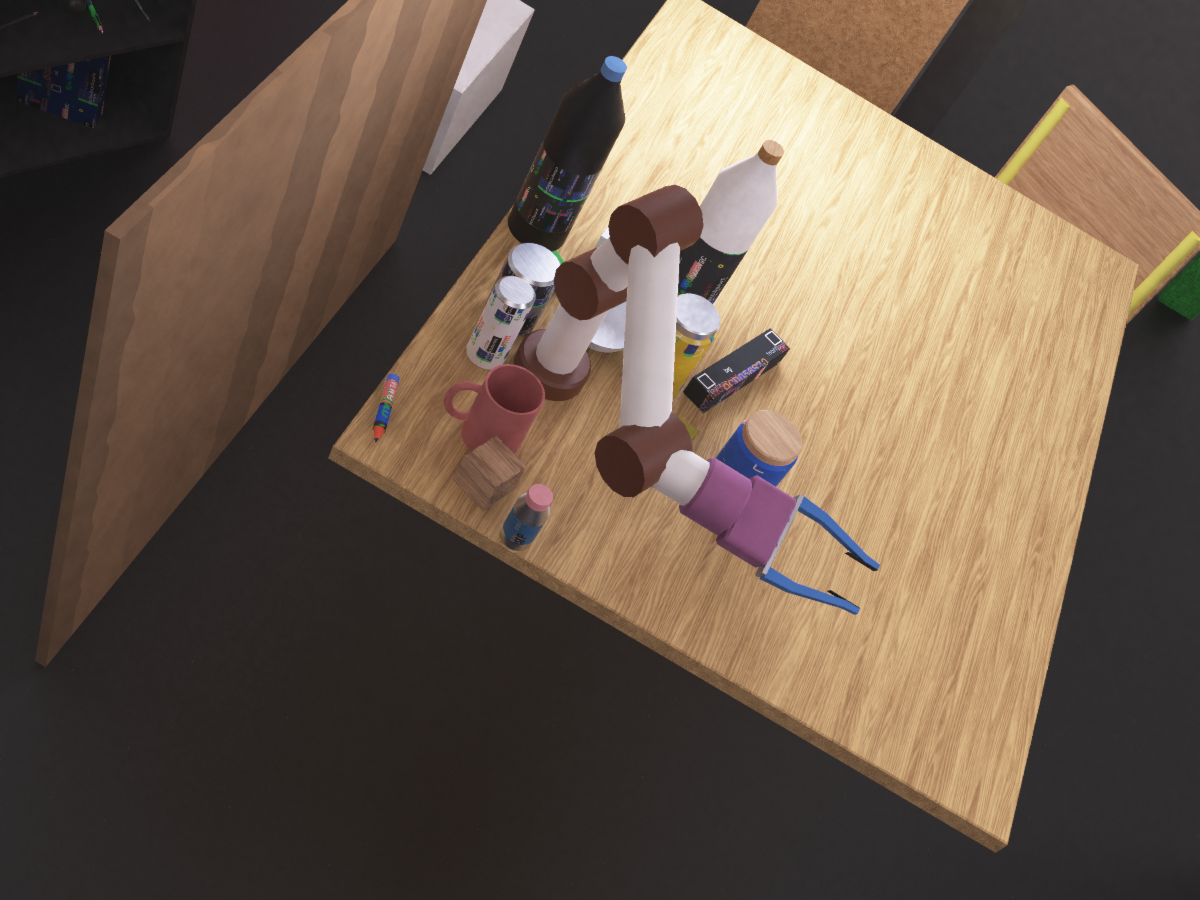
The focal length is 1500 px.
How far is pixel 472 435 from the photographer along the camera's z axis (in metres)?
1.857

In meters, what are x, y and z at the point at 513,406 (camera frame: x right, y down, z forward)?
(-0.109, -0.055, 1.897)

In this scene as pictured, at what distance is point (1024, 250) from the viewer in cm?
254.7

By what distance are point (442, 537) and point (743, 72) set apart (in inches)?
40.92

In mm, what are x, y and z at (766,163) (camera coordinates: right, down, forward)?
(214, -369, 1935)

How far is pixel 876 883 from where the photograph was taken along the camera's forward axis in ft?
9.223

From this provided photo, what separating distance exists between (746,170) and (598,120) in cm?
20.2

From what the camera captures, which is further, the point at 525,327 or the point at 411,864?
the point at 411,864

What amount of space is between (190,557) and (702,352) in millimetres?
1171

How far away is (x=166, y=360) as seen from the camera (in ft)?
6.992

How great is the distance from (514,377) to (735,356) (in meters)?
0.376

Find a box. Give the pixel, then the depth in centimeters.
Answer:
(736,370), 207.5 centimeters

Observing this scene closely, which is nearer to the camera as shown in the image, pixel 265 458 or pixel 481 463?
pixel 481 463

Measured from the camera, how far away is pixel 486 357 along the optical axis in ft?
6.348

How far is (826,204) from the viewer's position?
2422 mm

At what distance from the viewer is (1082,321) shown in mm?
2491

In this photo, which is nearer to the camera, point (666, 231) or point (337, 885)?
point (666, 231)

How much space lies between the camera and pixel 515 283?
1878 mm
